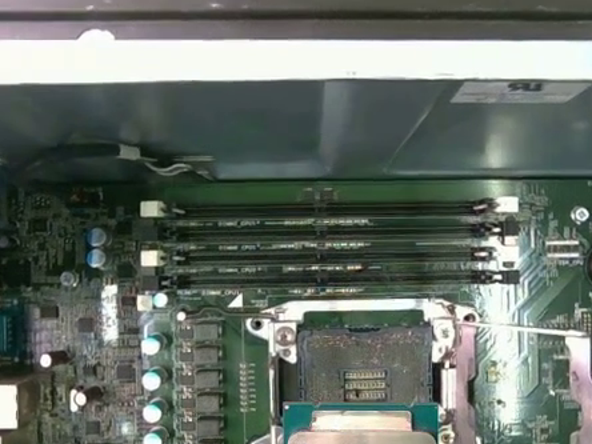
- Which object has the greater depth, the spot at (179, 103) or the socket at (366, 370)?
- the socket at (366, 370)
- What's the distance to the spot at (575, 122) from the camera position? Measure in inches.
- around 6.0 in
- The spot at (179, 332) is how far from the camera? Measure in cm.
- around 23.3 cm
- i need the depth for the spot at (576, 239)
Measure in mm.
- around 232 mm
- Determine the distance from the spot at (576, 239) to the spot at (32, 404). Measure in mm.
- around 247 mm
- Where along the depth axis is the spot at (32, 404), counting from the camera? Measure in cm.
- around 21.8 cm
